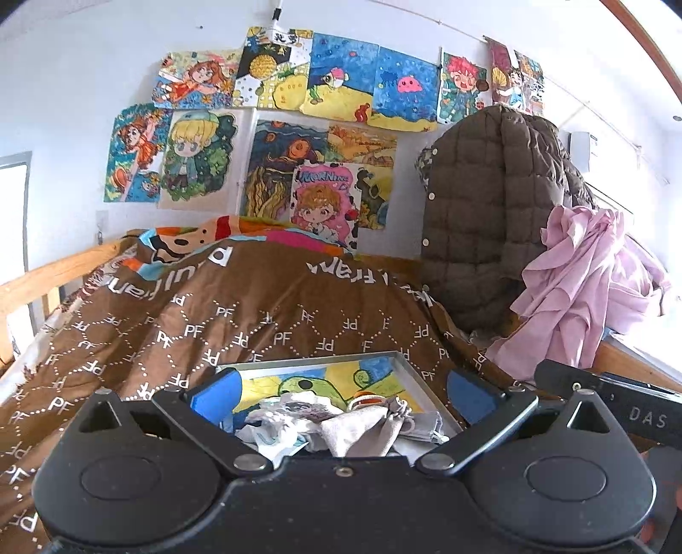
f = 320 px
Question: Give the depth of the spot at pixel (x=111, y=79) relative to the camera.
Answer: 760 millimeters

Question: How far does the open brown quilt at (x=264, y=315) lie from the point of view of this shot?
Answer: 606 millimeters

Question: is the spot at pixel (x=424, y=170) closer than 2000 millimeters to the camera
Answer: Yes

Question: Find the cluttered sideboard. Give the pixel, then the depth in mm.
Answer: Not found

